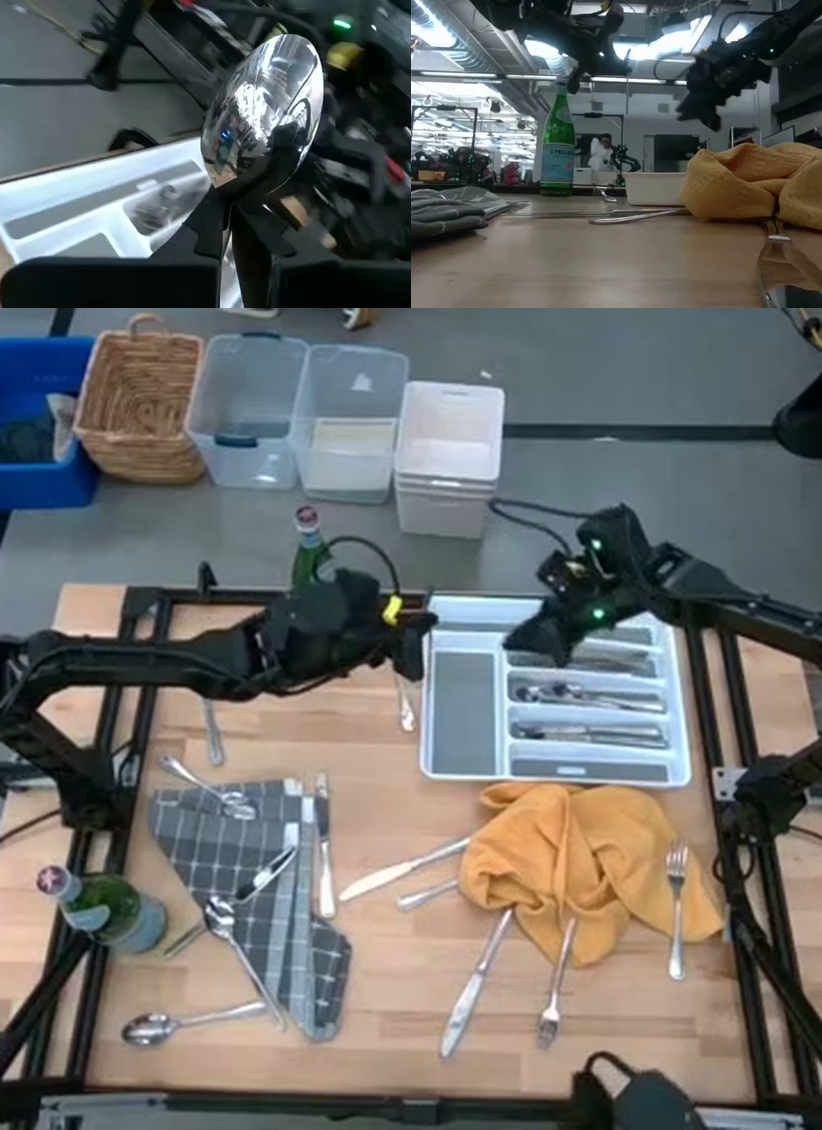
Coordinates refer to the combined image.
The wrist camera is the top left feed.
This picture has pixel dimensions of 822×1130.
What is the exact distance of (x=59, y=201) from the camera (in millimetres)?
338

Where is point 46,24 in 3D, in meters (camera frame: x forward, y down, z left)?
(2.316, -1.116, 1.367)

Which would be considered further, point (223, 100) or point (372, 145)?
point (372, 145)

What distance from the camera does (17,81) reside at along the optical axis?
1.652 metres

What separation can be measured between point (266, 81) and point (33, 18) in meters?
2.846

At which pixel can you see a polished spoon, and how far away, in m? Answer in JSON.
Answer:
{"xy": [265, 111], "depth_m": 0.092}

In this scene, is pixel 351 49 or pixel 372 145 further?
pixel 351 49

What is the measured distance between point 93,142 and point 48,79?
603 millimetres

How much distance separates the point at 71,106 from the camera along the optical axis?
1.768 metres

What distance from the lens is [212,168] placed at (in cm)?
10.4

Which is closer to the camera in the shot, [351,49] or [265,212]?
[265,212]

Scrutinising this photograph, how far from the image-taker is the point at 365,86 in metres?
0.279

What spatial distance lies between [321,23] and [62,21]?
2906 millimetres

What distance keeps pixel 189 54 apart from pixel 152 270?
375.3 centimetres

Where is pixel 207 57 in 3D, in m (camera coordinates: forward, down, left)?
(3.119, -1.078, -0.019)

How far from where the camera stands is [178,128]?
2.325m

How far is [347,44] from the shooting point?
24.7cm

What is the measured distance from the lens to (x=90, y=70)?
84.26 inches
